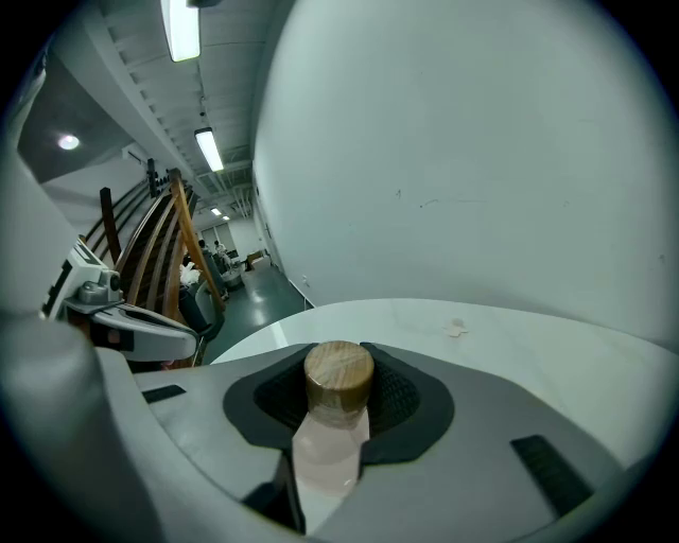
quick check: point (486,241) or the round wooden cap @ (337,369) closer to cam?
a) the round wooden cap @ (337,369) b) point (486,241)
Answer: a)
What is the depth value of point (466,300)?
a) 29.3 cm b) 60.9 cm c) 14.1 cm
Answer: a)
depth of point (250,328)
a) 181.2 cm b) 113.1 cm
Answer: a)
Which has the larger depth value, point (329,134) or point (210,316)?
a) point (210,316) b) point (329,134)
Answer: a)
